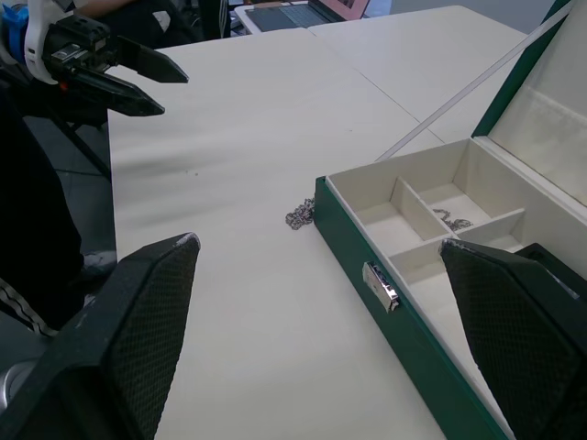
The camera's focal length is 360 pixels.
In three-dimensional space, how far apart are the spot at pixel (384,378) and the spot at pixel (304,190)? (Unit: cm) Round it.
20 cm
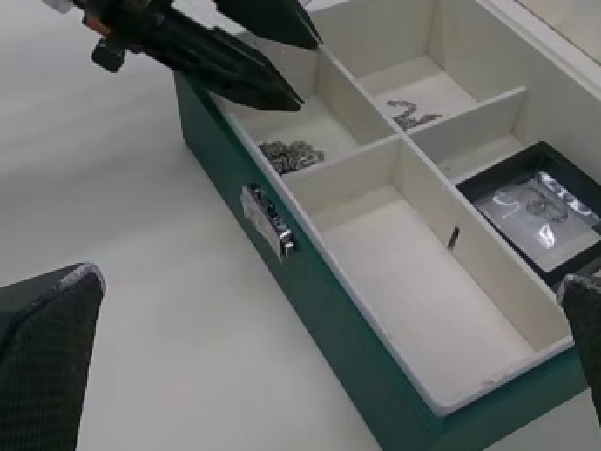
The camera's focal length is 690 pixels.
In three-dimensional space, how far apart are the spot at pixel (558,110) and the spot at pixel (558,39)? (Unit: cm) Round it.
4 cm
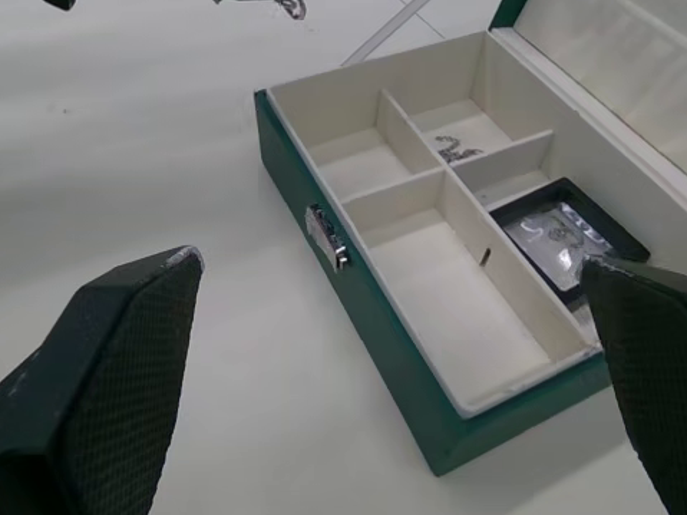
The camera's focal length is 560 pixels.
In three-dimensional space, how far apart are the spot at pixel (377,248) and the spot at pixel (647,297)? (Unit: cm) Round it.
24 cm
